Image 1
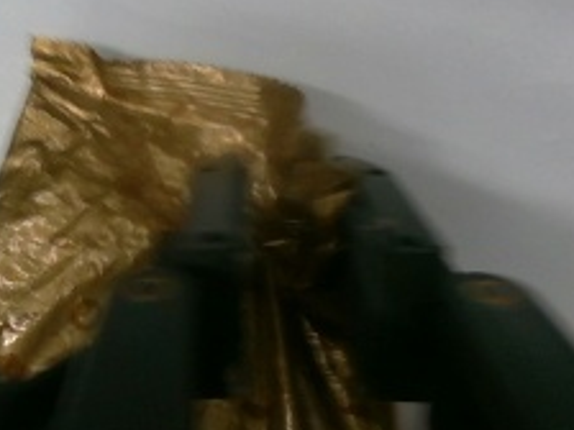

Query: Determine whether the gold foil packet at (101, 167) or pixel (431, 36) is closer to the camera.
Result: the gold foil packet at (101, 167)
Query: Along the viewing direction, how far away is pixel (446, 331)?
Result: 7.2 centimetres
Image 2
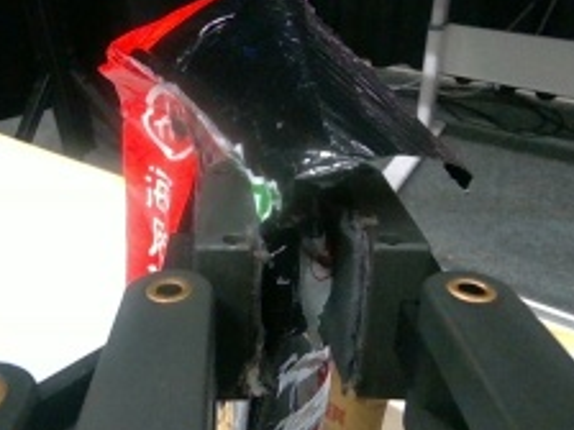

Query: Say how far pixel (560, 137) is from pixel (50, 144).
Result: 166.2 centimetres
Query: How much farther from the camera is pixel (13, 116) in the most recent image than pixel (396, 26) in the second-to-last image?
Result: 149.1 centimetres
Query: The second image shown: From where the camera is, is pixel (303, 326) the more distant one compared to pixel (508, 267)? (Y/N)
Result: N
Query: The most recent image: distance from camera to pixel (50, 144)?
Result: 177.6 centimetres
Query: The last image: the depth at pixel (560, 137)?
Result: 186.4 centimetres
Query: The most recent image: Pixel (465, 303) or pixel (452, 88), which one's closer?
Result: pixel (465, 303)
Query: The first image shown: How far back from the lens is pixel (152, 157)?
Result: 8.8 centimetres
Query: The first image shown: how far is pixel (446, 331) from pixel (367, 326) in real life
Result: 1.0 centimetres
